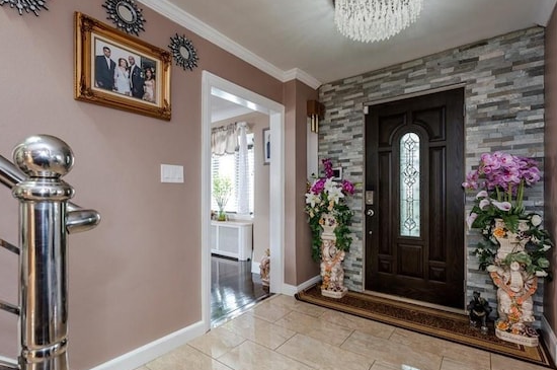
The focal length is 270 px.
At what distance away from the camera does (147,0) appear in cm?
201

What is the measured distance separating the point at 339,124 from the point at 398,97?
0.72 meters

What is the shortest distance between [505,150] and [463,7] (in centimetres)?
125

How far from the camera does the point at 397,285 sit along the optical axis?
296 centimetres

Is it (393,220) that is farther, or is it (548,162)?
(393,220)

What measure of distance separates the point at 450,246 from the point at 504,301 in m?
0.65

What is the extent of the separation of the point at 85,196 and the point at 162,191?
497 mm

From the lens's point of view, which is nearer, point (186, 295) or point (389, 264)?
point (186, 295)

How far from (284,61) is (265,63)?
0.20m

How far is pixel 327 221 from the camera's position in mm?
3075

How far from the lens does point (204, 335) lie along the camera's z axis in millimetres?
2271

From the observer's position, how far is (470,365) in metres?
1.81

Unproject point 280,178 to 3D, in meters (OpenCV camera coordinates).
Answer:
(0.02, -0.07, 3.23)

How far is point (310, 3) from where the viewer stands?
211 centimetres

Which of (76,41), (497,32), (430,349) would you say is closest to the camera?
(76,41)

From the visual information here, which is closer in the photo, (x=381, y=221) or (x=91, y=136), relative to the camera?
(x=91, y=136)

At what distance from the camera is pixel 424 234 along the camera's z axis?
2825 mm

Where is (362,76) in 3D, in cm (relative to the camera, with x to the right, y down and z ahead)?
(99, -128, 328)

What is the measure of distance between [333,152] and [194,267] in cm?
213

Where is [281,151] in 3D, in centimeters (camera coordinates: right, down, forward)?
(3, -39, 324)

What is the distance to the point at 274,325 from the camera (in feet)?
7.94

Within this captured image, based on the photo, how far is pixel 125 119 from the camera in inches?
74.2

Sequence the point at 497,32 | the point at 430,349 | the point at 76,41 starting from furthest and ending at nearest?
1. the point at 497,32
2. the point at 430,349
3. the point at 76,41
